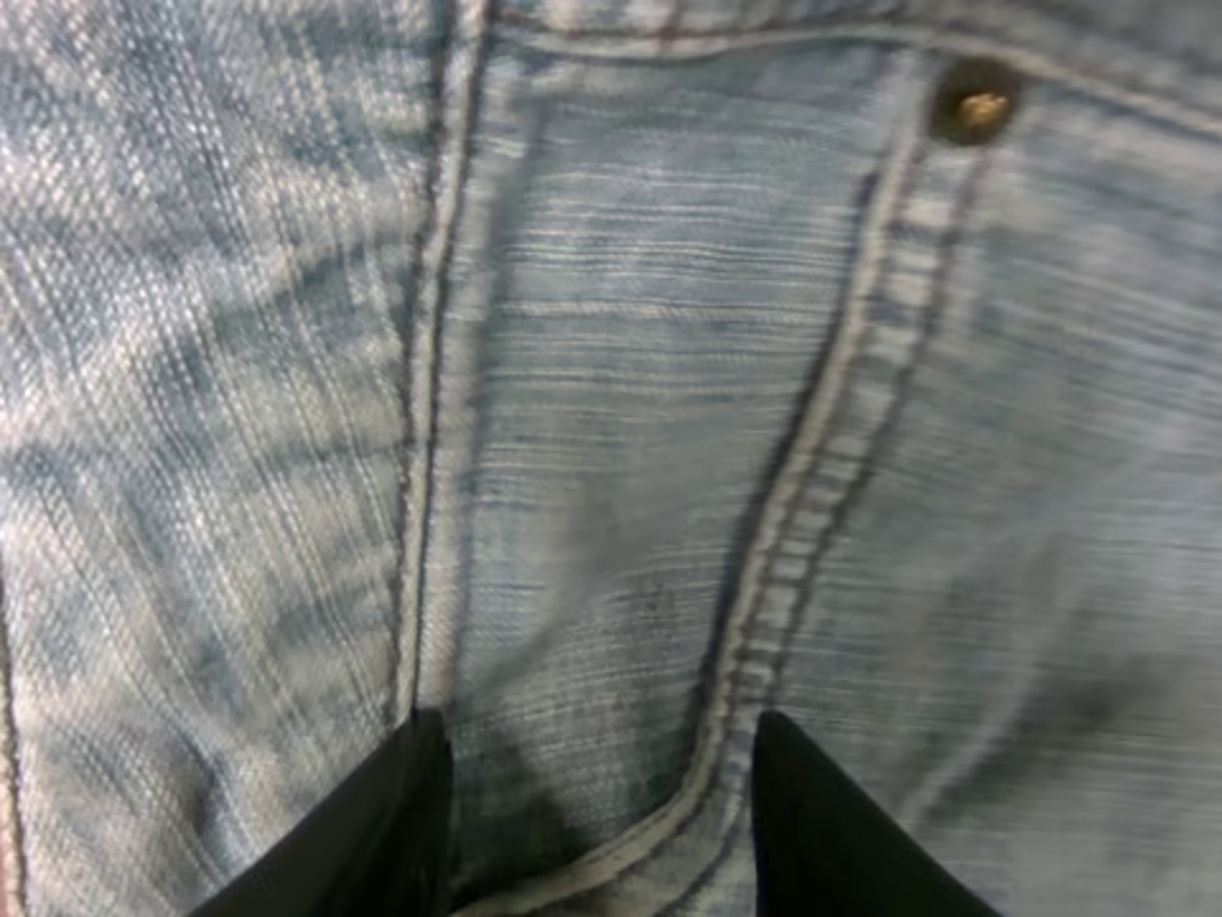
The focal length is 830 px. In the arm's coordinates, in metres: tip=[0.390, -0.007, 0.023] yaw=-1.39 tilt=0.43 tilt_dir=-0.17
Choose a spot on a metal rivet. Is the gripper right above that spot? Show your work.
Metal rivet: at (976, 92)
Spot straight below the gripper: (566, 665)
Error right in the picture ≈ 0.067 m
Error up in the picture ≈ 0.093 m
Picture right, in the arm's axes = (cos(yaw), sin(yaw)) = (cos(-1.39), sin(-1.39)) = (0.180, -0.984)
Picture up, in the arm's axes = (-sin(yaw), cos(yaw)) = (0.984, 0.180)
Move = error right * picture right + error up * picture up = 0.067 * (0.180, -0.984) + 0.093 * (0.984, 0.180) = (0.104, -0.049) m
Target = tip + move = (0.390, -0.007) + (0.104, -0.049) = (0.494, -0.056) m
Length of the move = sqrt(0.104^2 + (-0.049)^2) = 0.115 m
Lined up (within 0.02 m)? 0.115 >= 0.02, so no
